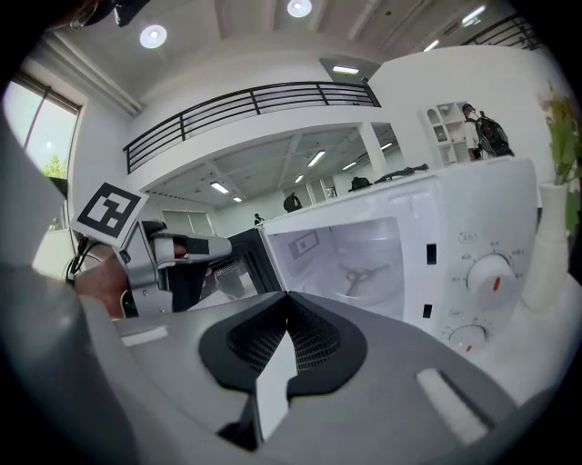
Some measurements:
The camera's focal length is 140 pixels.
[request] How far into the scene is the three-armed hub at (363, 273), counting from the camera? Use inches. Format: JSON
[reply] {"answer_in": 13}
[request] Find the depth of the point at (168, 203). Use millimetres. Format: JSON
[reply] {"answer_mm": 2787}
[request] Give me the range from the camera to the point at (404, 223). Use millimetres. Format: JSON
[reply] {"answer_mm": 112}
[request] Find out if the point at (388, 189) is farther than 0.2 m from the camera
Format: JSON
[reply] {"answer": false}
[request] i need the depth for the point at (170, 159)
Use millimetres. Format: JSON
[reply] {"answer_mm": 1768}
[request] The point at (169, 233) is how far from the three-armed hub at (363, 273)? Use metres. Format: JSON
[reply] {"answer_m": 0.40}
